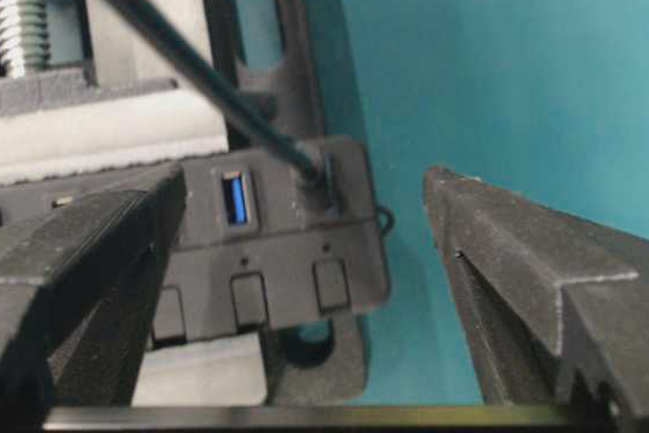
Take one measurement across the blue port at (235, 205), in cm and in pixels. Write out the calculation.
Physical size ~ 1.3 cm
Edge pixels: (232, 173), (237, 225)
Apparent size = sqrt((237 - 232)**2 + (225 - 173)**2) = 52 px
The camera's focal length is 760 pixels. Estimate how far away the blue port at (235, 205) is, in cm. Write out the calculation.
Depth = focal length * physical size / apparent size = 760 * 1.3 / 52 = 19.0 cm
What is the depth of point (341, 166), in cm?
19.3
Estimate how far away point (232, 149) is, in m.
0.195
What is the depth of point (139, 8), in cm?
8.2
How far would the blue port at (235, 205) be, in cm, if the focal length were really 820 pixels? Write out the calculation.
Depth = focal length * physical size / apparent size = 820 * 1.3 / 52 = 20.5 cm
